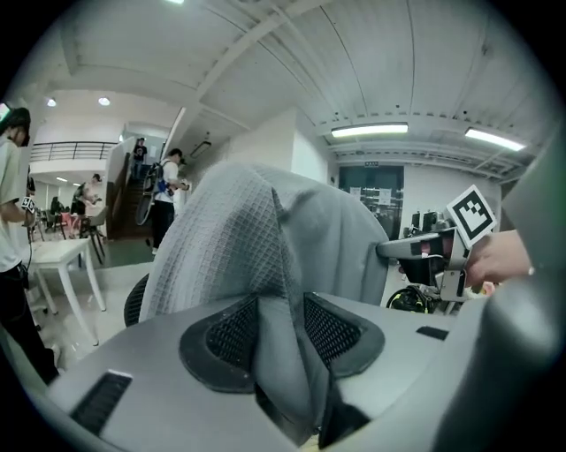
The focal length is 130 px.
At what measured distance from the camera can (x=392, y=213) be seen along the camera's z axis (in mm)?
3038

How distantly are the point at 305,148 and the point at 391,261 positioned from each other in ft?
11.320

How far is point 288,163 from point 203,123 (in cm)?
223.2

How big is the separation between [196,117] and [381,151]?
14.337ft

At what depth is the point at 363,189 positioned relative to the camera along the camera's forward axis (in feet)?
11.463

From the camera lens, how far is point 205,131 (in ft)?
8.450

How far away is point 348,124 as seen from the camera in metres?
1.947

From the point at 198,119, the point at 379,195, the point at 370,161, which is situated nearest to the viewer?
the point at 198,119

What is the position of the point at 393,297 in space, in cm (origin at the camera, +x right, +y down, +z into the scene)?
(114.7, 72.4, 103.8)

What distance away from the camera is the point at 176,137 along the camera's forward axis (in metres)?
2.237

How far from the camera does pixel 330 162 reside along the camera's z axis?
3.169 meters

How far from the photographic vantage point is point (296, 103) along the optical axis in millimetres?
1744

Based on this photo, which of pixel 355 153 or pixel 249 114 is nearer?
pixel 249 114

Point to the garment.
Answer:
[231, 238]

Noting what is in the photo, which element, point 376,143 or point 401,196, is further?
point 401,196

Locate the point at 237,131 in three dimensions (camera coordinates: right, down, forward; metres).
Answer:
(-1.060, -2.286, 2.701)

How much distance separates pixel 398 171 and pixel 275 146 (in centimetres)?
337.9

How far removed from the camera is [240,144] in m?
2.679
